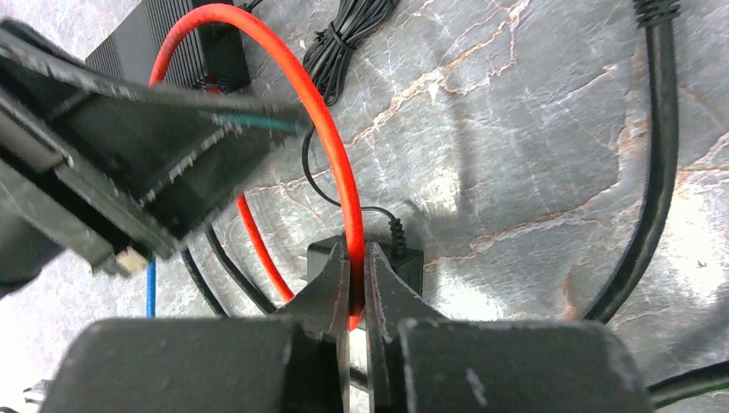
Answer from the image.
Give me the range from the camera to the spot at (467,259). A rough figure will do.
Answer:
16 cm
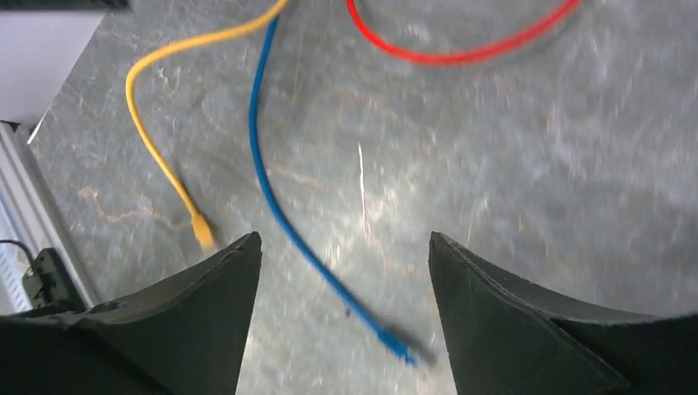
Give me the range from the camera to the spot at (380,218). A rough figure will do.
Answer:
27 cm
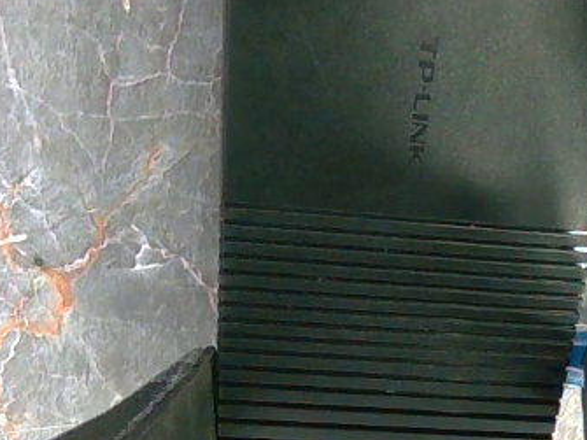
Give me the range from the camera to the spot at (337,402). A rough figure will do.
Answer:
14 cm
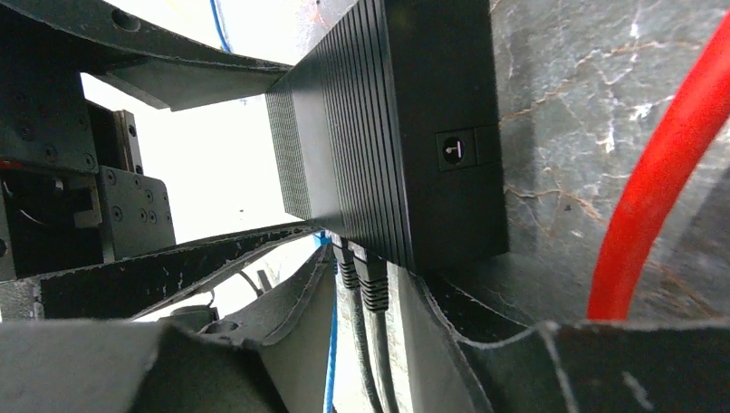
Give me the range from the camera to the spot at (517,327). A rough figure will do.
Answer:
7 cm
